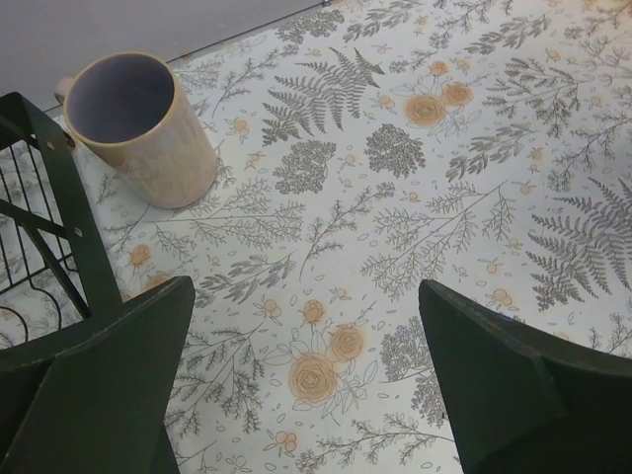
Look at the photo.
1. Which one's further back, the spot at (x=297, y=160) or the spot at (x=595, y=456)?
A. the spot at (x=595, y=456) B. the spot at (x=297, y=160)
B
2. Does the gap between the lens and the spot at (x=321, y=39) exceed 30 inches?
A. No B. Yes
A
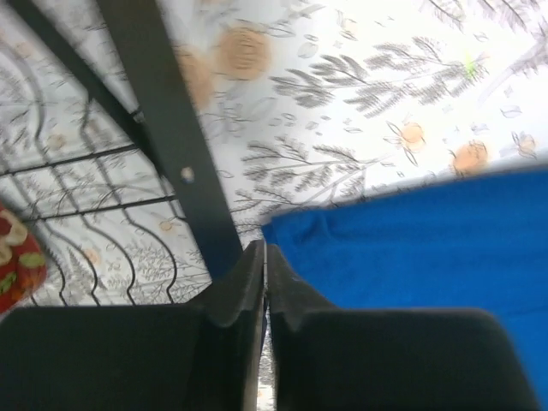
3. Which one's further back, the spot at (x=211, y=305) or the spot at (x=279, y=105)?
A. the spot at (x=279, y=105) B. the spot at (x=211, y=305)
A
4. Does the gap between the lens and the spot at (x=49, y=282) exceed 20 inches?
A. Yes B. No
B
